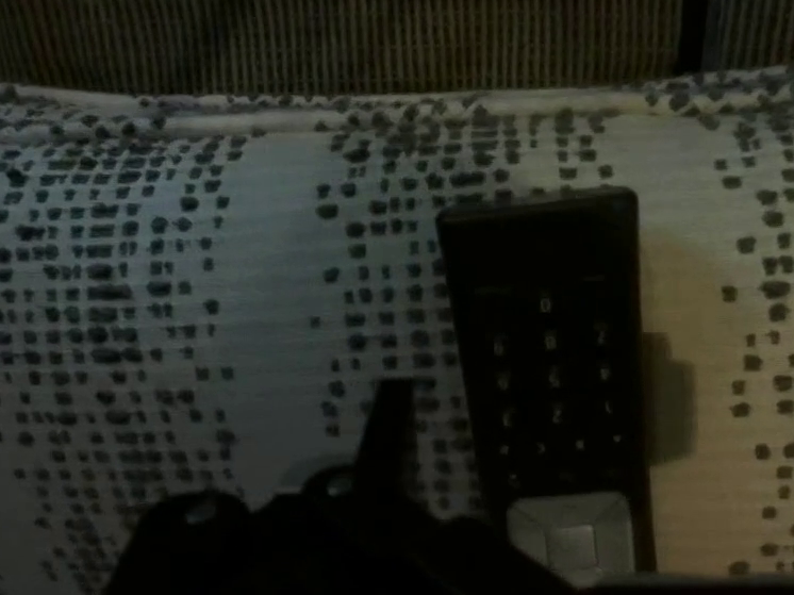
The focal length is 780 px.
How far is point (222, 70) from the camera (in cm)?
38.3
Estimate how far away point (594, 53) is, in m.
0.361
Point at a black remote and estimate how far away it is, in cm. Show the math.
Location: (547, 381)
Edges: (469, 400), (641, 378)
Size in the image = √((641 − 469)² + (400 − 378)²) = 173 px
Actual size ≈ 4.3 cm
Depth = focal length × actual size / size in the image = 780 × 4.3 / 173 = 19.4 cm
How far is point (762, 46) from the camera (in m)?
0.336
